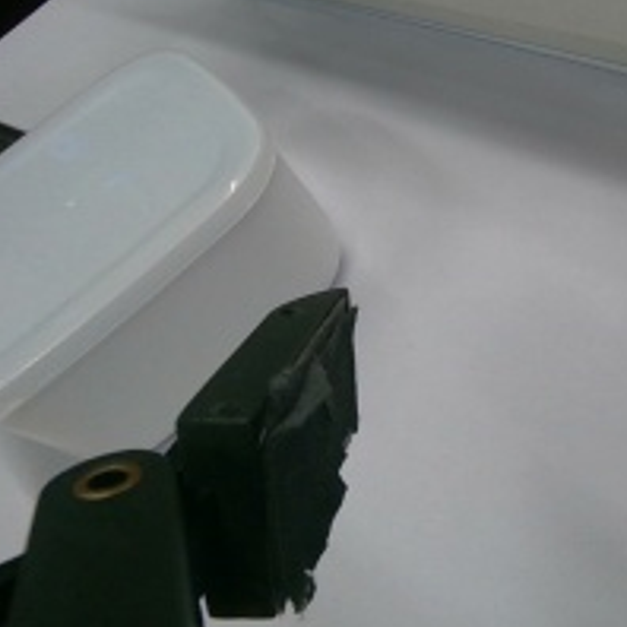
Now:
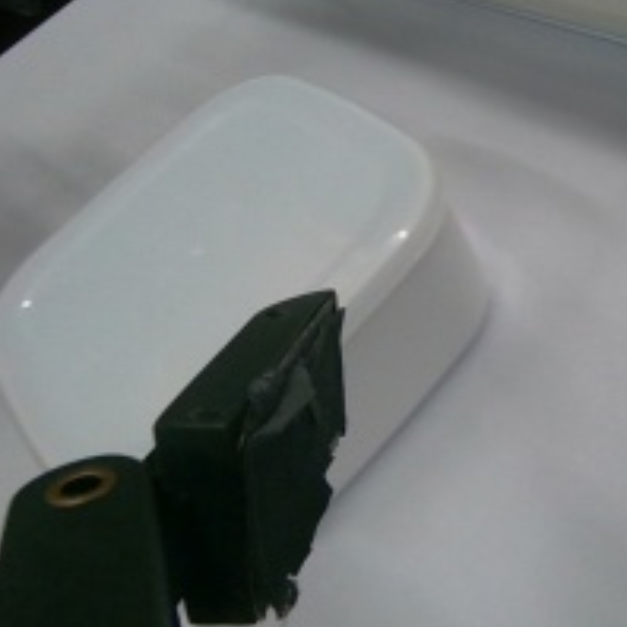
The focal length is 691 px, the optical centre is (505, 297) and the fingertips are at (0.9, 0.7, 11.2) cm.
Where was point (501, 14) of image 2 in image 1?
[417, 26]
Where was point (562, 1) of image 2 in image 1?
[468, 11]
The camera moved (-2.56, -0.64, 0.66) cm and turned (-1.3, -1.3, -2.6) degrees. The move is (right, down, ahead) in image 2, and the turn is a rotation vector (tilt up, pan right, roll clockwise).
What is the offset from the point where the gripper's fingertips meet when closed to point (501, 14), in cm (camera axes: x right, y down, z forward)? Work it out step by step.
Match in image 1: (417, 26)
Lens distortion: small
Corrected for the turn = (417, 26) rotated by (1.3, 1.3, 2.6) degrees = (445, 5)
Shift in x = 445 − 501 = -56 px
Pixels from centre = 445 − 505 = -60 px
Depth = (focal length × move right − pixels from centre × move ahead) ÷ shift = (691 × (-2.56) − (-60) × 0.66) ÷ (-56) = (-1768.96 − (-39.6)) ÷ (-56) = -1729.36 ÷ (-56) = 30.9 cm
Right of the camera = (x − centre x) × depth ÷ focal length = (501 − 505) × 30.9 ÷ 691 = -0.2 cm
Down from the camera = (y − centre y) × depth ÷ focal length = (14 − 297) × 30.9 ÷ 691 = -12.7 cm
Offset = (right, down, depth) − fingertips = (-0.2, -12.7, 30.9) − (0.9, 0.7, 11.2) = (-1.1, -13.4, 19.7) cm
Would the fingertips close on that exact spot? no
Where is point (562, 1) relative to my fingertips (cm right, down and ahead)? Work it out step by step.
Match in image 1: (468, 11)
Lens distortion: small
Corrected for the turn = (468, 11) rotated by (1.3, 1.3, 2.6) degrees = (497, -8)
Shift in x = 497 − 562 = -65 px
Pixels from centre = 497 − 505 = -8 px
Depth = (focal length × move right − pixels from centre × move ahead) ÷ shift = (691 × (-2.56) − (-8) × 0.66) ÷ (-65) = (-1768.96 − (-5.28)) ÷ (-65) = -1763.68 ÷ (-65) = 27.1 cm
Right of the camera = (x − centre x) × depth ÷ focal length = (562 − 505) × 27.1 ÷ 691 = 2.2 cm
Down from the camera = (y − centre y) × depth ÷ focal length = (1 − 297) × 27.1 ÷ 691 = -11.6 cm
Offset = (right, down, depth) − fingertips = (2.2, -11.6, 27.1) − (0.9, 0.7, 11.2) = (1.3, -12.3, 15.9) cm
Would the fingertips close on that exact spot? no
